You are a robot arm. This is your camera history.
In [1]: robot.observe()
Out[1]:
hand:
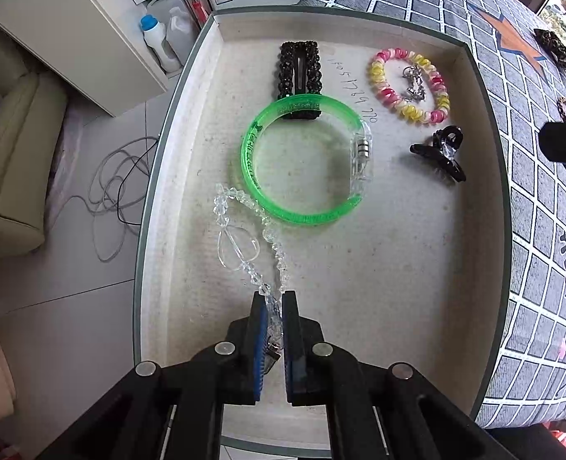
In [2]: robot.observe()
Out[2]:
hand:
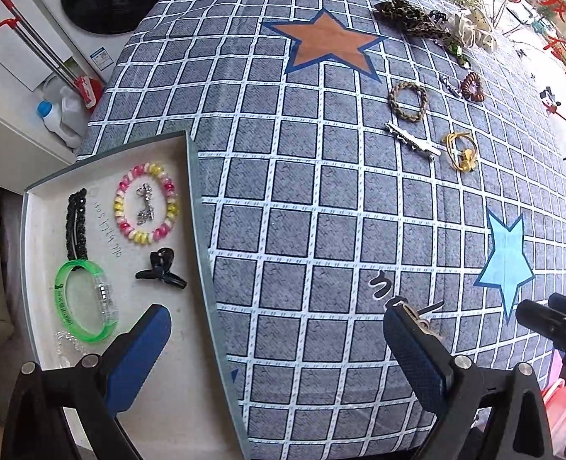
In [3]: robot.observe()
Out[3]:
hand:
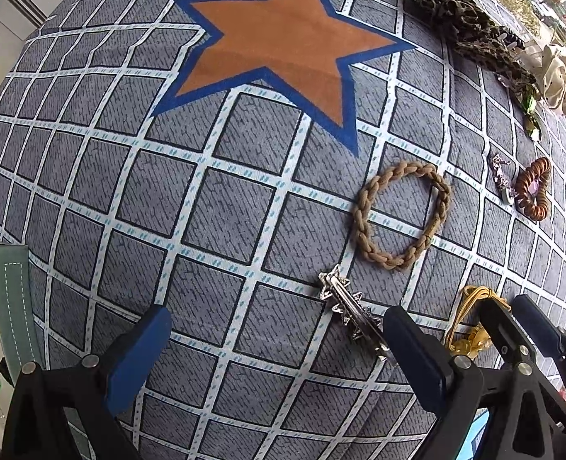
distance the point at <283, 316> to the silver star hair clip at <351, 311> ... 1.3 inches
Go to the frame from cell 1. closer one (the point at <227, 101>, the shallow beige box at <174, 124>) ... the shallow beige box at <174, 124>
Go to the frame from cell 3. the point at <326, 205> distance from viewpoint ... 4.7 inches
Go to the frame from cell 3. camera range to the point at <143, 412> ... 4.3 inches
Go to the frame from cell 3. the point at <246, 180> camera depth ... 4.6 inches
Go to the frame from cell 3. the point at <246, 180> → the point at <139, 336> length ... 3.3 inches
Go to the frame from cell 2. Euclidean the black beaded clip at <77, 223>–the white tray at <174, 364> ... 6.5 inches
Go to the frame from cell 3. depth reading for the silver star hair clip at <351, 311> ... 4.6 inches
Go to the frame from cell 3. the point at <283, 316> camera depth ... 4.6 inches
